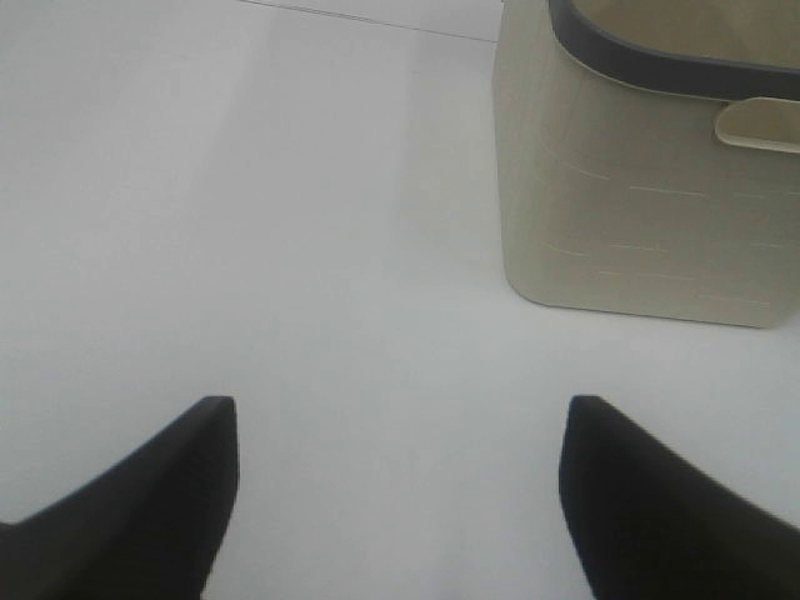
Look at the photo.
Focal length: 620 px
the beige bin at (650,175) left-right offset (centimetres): 14.4 to the right
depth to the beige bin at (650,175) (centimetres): 35.1
